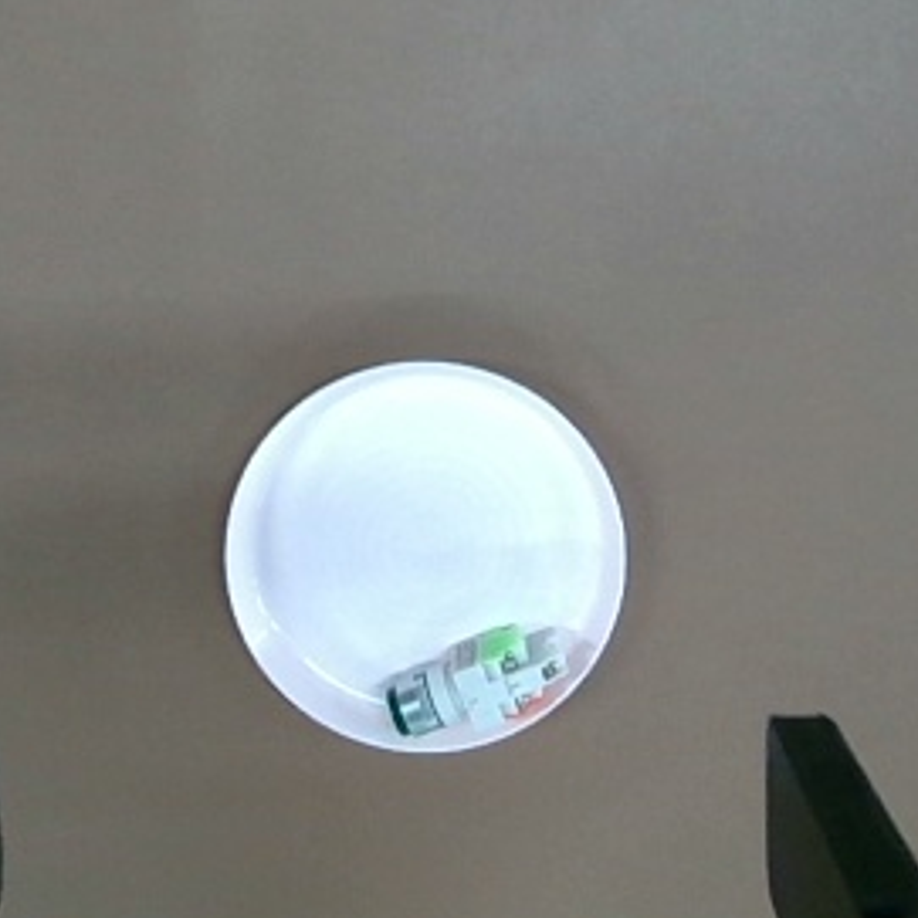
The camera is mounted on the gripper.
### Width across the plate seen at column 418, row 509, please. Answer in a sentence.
My estimate is 18 centimeters.

